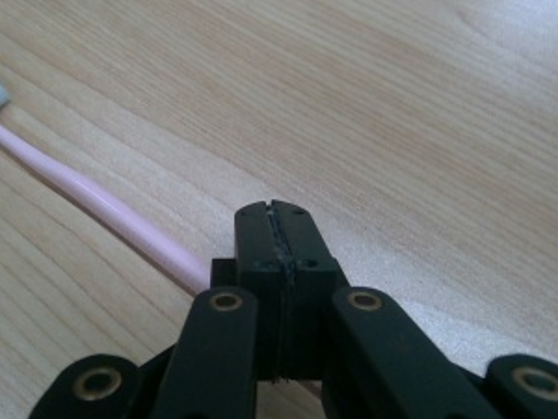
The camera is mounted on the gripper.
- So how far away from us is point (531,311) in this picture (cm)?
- Depth: 11.8 centimetres.
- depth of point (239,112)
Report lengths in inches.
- Somewhere near 5.6 inches.
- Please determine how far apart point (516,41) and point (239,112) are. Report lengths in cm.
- approx 10.2 centimetres
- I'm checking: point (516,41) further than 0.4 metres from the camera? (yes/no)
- no
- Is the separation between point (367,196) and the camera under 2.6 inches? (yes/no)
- no
